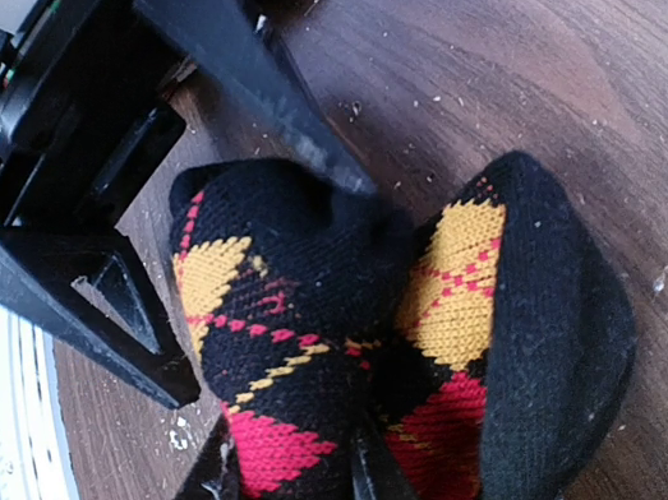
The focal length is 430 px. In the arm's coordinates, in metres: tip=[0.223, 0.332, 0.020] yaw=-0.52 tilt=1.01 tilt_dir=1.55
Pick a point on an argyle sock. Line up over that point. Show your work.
Argyle sock: pixel (290, 265)
Spot straight below the gripper: (336, 419)
Gap right in the image ≈ 0.019 m (as if seen from straight overhead; perspective puts the point's pixel left of the landing spot)
Gap up in the image ≈ 0.032 m
Image right, in the arm's axes = (cos(yaw), sin(yaw)) = (cos(-0.52), sin(-0.52)) = (0.868, -0.497)
Image up, in the arm's axes = (-sin(yaw), cos(yaw)) = (0.497, 0.868)
Move = gap right × image right + gap up × image up = 0.019 × (0.868, -0.497) + 0.032 × (0.497, 0.868) = (0.032, 0.018) m
Target = tip + move = (0.223, 0.332) + (0.032, 0.018) = (0.255, 0.350) m
Distance to move = √(0.032² + 0.018²) = 0.037 m
Lined up to begin with (within 0.02 m)? 0.037 ≥ 0.02, so no
